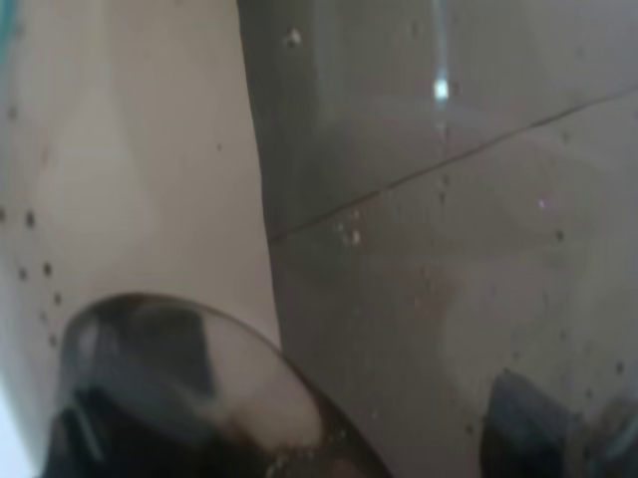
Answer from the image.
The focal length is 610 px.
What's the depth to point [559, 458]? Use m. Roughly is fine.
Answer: 0.09 m
